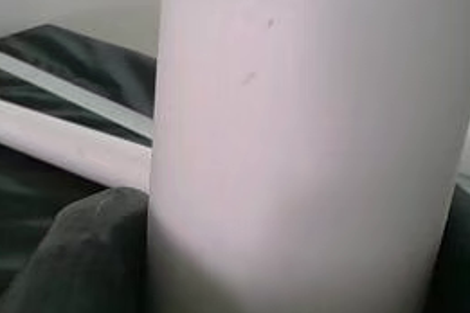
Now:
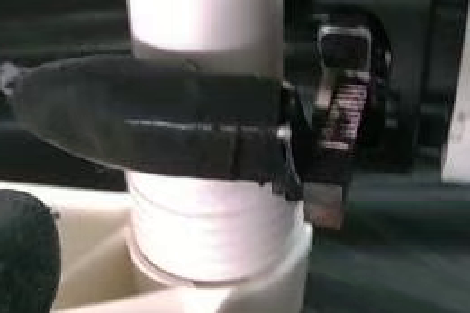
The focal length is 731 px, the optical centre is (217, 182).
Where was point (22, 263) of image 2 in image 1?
on the gripper
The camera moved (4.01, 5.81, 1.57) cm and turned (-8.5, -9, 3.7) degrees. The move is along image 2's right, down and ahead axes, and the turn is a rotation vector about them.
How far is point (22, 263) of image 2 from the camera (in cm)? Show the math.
Match in image 1: it moves with the camera, so can't triangulate
Depth by eye ~ 8.4 cm
